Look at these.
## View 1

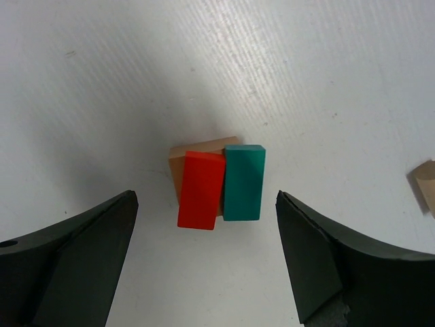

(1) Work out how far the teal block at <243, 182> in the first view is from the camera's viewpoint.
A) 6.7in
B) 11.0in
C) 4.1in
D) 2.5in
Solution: A
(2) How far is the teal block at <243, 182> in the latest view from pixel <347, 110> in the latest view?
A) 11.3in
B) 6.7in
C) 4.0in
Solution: C
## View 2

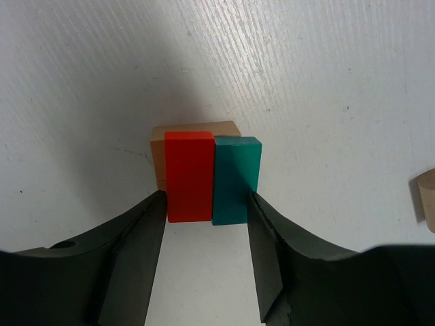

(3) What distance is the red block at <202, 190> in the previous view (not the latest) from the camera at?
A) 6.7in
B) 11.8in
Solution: A
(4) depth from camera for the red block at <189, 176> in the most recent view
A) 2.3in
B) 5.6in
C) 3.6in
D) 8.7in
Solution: B
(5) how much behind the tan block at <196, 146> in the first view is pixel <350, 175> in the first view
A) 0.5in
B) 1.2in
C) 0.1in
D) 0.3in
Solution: B
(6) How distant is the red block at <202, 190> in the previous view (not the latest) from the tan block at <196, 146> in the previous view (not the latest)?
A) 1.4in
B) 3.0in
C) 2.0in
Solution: A
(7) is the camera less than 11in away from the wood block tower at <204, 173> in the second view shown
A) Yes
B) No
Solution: A
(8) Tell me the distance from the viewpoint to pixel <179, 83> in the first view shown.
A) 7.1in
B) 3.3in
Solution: A
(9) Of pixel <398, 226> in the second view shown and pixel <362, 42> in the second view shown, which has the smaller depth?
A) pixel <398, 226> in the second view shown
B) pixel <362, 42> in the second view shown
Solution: B
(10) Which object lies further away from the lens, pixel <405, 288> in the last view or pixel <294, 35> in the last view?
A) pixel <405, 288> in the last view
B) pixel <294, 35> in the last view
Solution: B
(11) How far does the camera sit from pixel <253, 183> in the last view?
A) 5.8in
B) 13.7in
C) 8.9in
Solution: A
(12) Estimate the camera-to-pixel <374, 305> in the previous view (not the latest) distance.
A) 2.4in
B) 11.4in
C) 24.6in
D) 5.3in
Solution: A
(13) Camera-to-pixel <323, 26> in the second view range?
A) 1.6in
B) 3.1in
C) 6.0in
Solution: C
